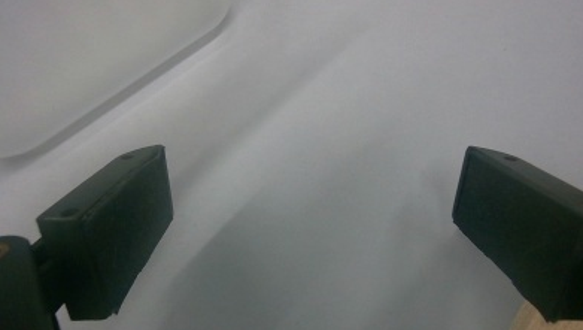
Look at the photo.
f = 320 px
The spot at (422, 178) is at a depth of 12.1 centimetres.
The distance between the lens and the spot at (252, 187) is 12.3 centimetres.
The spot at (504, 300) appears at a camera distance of 9.9 centimetres.
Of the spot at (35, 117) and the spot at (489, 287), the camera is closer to the spot at (489, 287).
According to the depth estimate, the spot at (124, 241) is 7.3 centimetres from the camera.
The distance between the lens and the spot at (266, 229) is 11.5 centimetres.
